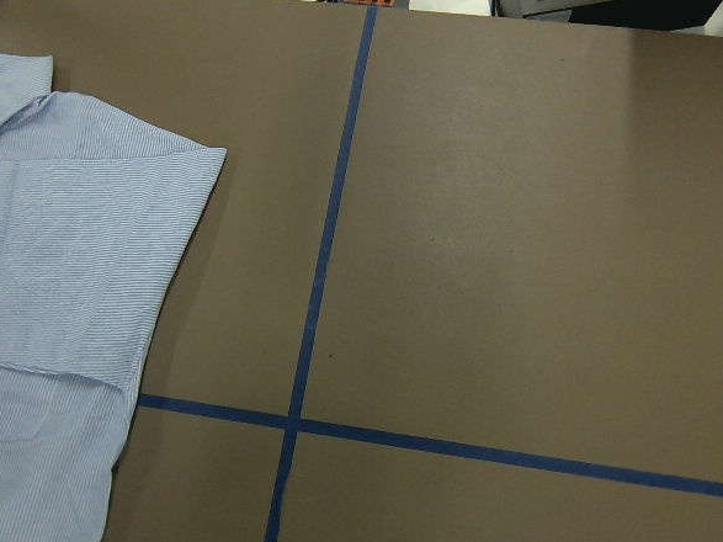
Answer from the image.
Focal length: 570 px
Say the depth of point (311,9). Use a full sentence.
The camera sees point (311,9) at a depth of 55.9 cm.
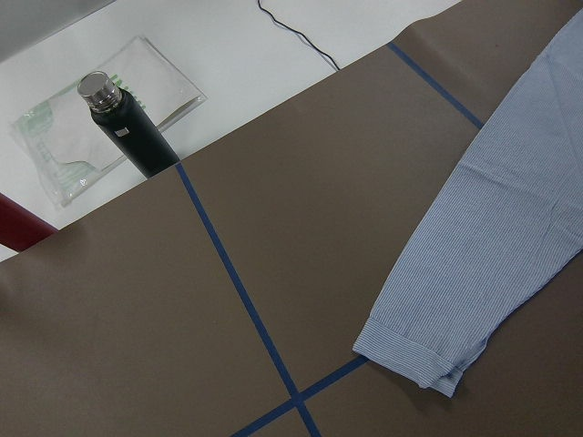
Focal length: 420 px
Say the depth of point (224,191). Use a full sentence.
The camera sees point (224,191) at a depth of 62.7 cm.
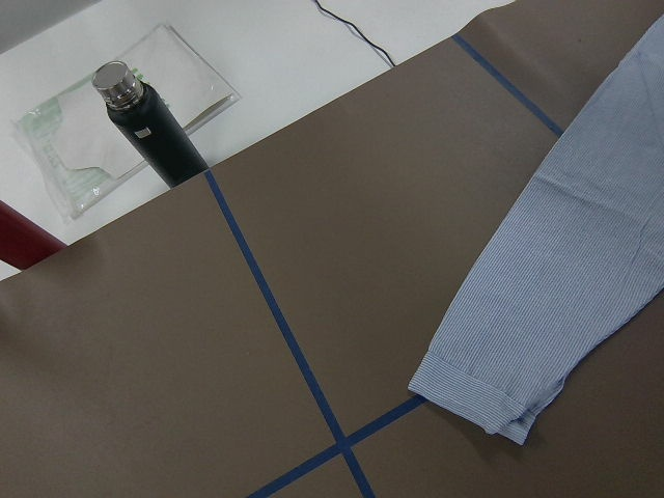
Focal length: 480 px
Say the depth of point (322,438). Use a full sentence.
The camera sees point (322,438) at a depth of 42.8 cm.
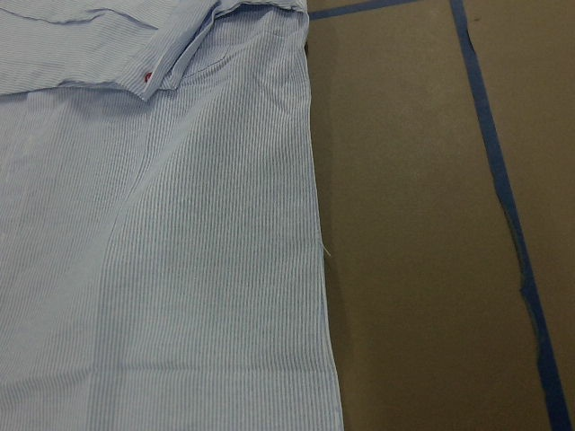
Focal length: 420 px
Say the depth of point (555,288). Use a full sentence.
The camera sees point (555,288) at a depth of 24.2 cm.
